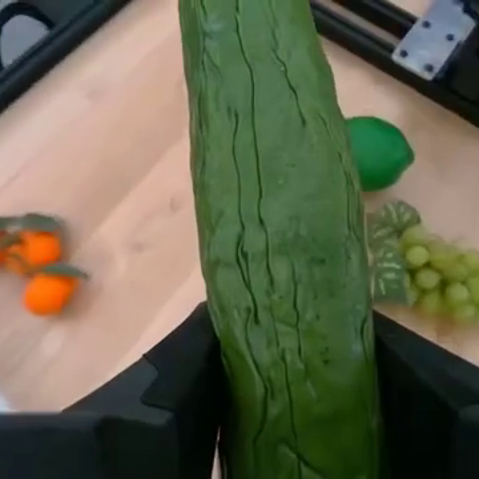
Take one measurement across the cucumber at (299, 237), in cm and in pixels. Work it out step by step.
Real size: about 3.3 cm
Endpoints: (200, 247), (364, 231)
Apparent size = sqrt((364 - 200)^2 + (247 - 231)^2) = 165 px
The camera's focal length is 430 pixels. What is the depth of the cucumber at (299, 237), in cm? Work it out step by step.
Distance = focal length * real size / apparent size = 430 * 3.3 / 165 = 8.6 cm
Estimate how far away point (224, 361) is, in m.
0.080
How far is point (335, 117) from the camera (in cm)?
8.8
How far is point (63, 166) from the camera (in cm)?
40.8
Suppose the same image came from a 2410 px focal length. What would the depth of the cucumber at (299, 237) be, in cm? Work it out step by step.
Distance = focal length * real size / apparent size = 2410 * 3.3 / 165 = 48.2 cm
